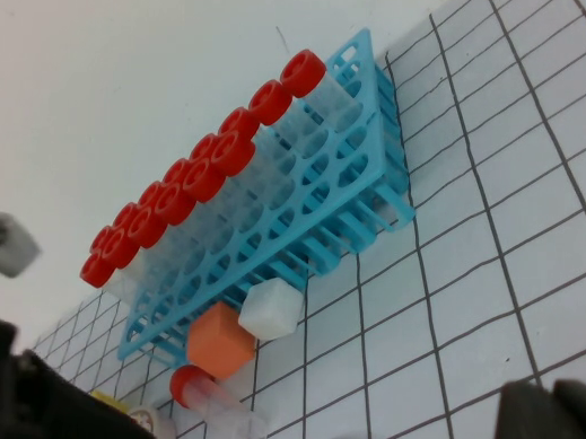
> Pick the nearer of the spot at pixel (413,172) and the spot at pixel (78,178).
Closer: the spot at pixel (413,172)
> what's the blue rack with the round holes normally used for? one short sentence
It's used to hold tubes upright.
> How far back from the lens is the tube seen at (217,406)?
It's about 0.414 m away.
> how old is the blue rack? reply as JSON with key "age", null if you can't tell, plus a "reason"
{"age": null, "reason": "can't tell the rack's age from a photo"}
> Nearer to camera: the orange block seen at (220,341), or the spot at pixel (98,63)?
The orange block seen at (220,341).
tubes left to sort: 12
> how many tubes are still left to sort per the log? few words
12 tubes left
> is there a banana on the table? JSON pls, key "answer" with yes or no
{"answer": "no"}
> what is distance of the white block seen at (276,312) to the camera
0.426 m.
